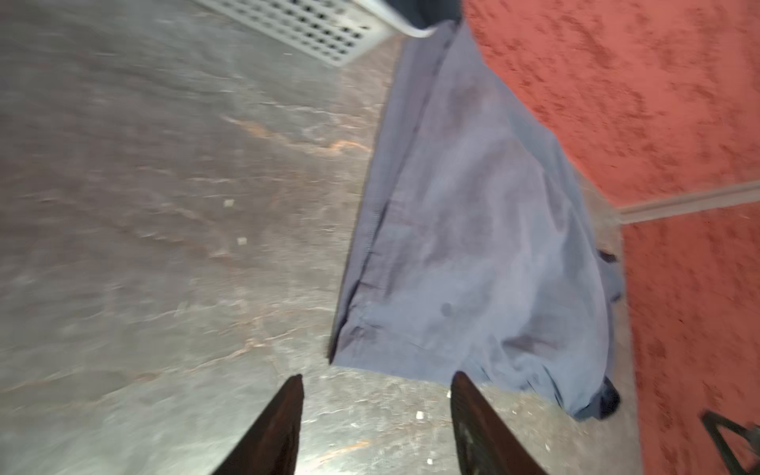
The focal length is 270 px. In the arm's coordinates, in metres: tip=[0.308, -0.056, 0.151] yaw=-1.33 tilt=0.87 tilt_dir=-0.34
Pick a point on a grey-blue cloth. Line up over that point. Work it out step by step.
Grey-blue cloth: at (481, 285)
Spot straight below the gripper: (273, 342)
Offset right in the image ≈ 0.242 m
Offset up in the image ≈ 0.047 m
Image right, in the arm's axes = (cos(yaw), sin(yaw)) = (cos(-1.33), sin(-1.33)) = (0.238, -0.971)
Image up, in the arm's axes = (-sin(yaw), cos(yaw)) = (0.971, 0.238)
Move = offset right * image right + offset up * image up = 0.242 * (0.238, -0.971) + 0.047 * (0.971, 0.238) = (0.103, -0.224) m
Goal = tip + move = (0.308, -0.056) + (0.103, -0.224) = (0.411, -0.280) m
Length of the move = sqrt(0.103^2 + (-0.224)^2) = 0.247 m
Lined up already (within 0.02 m)? 0.247 >= 0.02, so no
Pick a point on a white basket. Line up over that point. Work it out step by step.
White basket: at (333, 30)
Spot straight below the gripper: (273, 342)
Offset right in the image ≈ 0.014 m
Offset up in the image ≈ 0.234 m
Image right, in the arm's axes = (cos(yaw), sin(yaw)) = (cos(-1.33), sin(-1.33)) = (0.238, -0.971)
Image up, in the arm's axes = (-sin(yaw), cos(yaw)) = (0.971, 0.238)
Move = offset right * image right + offset up * image up = 0.014 * (0.238, -0.971) + 0.234 * (0.971, 0.238) = (0.231, 0.042) m
Goal = tip + move = (0.308, -0.056) + (0.231, 0.042) = (0.539, -0.014) m
Length of the move = sqrt(0.231^2 + 0.042^2) = 0.235 m
Lined up already (within 0.02 m)? 0.235 >= 0.02, so no
